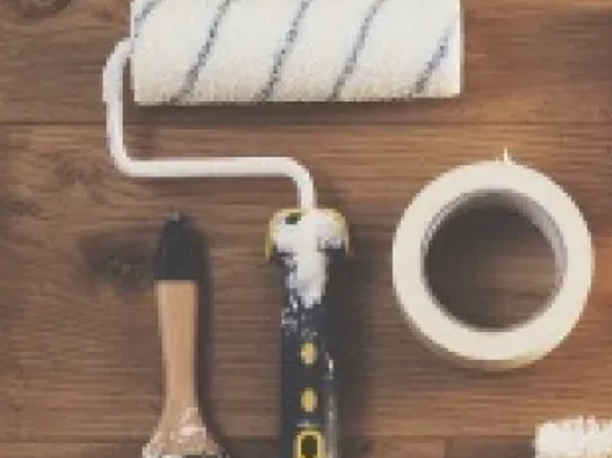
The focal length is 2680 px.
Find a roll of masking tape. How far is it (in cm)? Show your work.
Location: (544, 218)
Opposite edges: (485, 368), (504, 157)
Apparent span = √((504 − 485)² + (368 − 157)²) = 212 px
Real span ≈ 11.3 cm
Distance = focal length × real span / apparent span = 2680 × 11.3 / 212 = 142.8 cm
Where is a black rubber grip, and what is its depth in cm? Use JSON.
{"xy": [308, 375], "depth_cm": 145.0}
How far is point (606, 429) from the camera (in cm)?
143.0
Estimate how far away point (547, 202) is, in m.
1.432
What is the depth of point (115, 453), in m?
1.486
